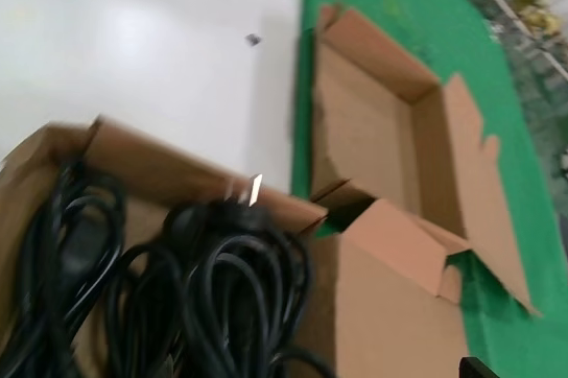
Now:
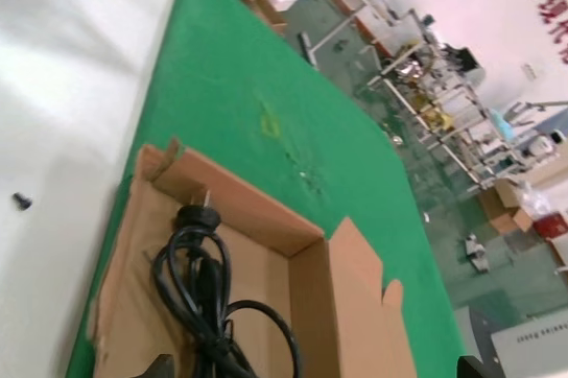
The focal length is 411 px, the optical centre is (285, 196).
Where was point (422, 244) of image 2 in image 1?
[518, 119]
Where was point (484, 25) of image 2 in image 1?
out of view
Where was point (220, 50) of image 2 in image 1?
out of view
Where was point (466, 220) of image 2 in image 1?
[564, 136]
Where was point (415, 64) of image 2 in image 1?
out of view
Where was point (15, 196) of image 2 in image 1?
[248, 37]
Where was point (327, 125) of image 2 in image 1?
[434, 9]
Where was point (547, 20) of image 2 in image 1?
out of view
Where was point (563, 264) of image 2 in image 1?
out of view
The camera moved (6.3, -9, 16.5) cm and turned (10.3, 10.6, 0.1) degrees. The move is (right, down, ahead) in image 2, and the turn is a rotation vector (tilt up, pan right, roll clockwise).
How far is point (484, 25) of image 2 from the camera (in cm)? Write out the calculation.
In image 1: out of view, so can't triangulate
Depth by eye ≈ 510.2 cm
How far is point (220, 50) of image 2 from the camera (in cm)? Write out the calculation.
In image 1: out of view, so can't triangulate
Depth by eye ≈ 57.7 cm
